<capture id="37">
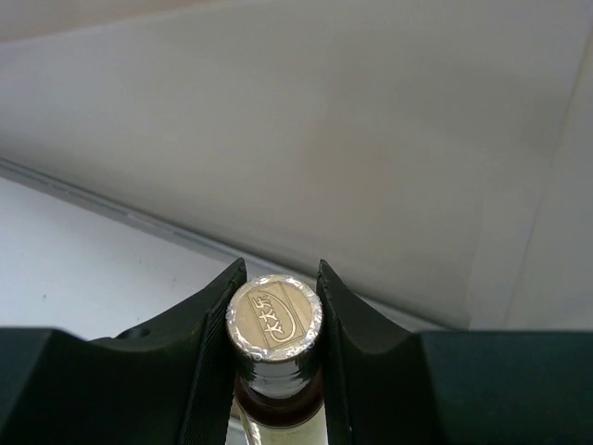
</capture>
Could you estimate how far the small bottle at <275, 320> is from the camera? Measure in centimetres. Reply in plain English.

Estimated at 10.1 centimetres.

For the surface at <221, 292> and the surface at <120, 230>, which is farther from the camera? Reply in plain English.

I think the surface at <120, 230>.

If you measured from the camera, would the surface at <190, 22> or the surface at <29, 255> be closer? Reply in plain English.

The surface at <190, 22> is closer to the camera.

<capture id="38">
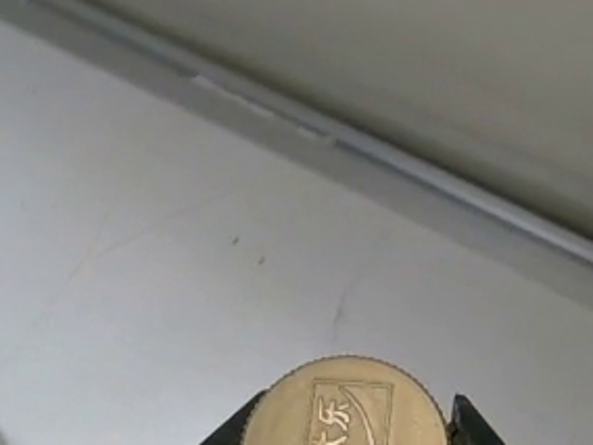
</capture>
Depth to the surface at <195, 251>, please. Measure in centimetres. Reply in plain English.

Depth: 40.8 centimetres.

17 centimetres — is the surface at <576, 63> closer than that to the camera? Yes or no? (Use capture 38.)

no

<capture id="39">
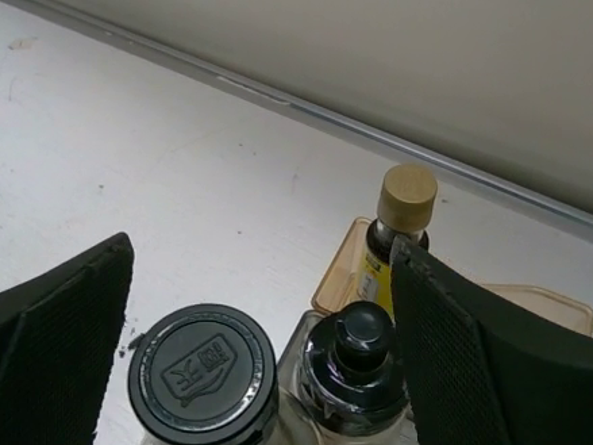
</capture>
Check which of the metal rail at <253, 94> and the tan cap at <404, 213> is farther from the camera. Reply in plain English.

The metal rail is more distant.

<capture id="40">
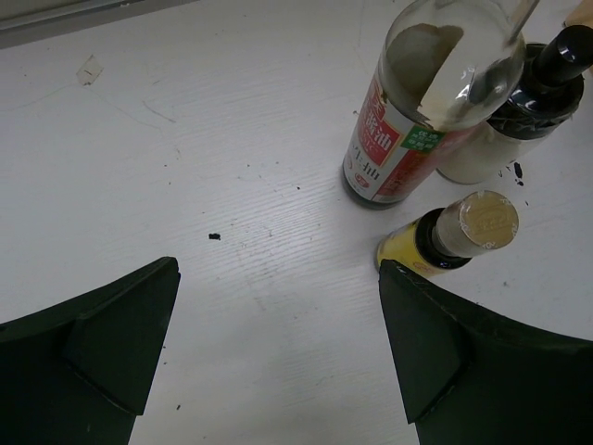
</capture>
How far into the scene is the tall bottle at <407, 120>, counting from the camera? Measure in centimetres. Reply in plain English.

About 17.8 centimetres from the camera.

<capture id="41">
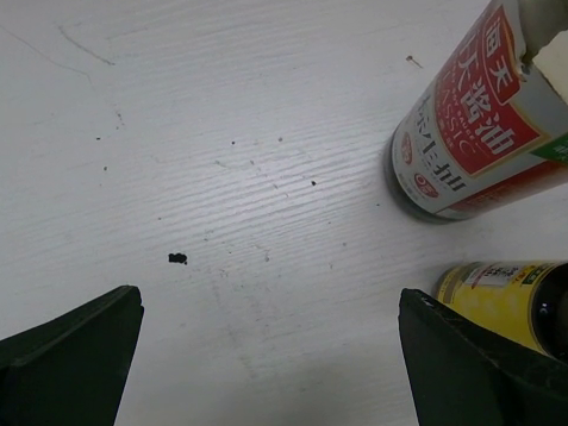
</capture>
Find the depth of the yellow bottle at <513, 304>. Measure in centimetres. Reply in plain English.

I'd estimate 16.5 centimetres.

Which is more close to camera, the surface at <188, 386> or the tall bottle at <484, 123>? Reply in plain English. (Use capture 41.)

That's the tall bottle at <484, 123>.

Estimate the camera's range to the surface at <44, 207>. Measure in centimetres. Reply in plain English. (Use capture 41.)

The surface at <44, 207> sits about 26.1 centimetres away.

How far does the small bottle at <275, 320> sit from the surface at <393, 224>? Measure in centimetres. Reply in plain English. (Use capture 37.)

It's about 44.0 centimetres.

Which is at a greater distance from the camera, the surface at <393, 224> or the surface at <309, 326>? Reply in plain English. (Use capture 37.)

The surface at <393, 224> is further away.

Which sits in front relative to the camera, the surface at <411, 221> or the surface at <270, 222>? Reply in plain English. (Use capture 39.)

The surface at <411, 221> sits closer.

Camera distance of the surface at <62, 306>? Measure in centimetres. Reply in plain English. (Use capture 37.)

Its depth is about 50.1 centimetres.

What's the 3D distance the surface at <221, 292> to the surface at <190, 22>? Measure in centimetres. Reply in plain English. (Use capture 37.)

40.9 centimetres or so.

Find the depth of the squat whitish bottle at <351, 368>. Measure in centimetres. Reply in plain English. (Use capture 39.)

The squat whitish bottle at <351, 368> sits about 24.2 centimetres away.

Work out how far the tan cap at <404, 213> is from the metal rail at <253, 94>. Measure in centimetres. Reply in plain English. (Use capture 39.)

Looks like 34.2 centimetres.

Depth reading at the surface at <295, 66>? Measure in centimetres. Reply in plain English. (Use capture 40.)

Looks like 35.6 centimetres.

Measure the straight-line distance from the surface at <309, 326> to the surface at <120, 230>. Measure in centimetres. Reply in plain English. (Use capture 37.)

Looks like 59.8 centimetres.

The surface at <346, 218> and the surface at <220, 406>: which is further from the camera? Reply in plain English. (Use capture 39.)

Farther: the surface at <346, 218>

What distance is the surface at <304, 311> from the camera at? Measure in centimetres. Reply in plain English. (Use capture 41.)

Looks like 25.3 centimetres.

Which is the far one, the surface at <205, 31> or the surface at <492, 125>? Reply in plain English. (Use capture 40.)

the surface at <205, 31>

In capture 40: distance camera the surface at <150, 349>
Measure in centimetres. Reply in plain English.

That's 12.3 centimetres.

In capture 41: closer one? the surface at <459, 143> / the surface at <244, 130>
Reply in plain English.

The surface at <459, 143> is nearer.

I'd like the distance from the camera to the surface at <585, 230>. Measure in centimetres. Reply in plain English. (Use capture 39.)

46.7 centimetres from the camera.

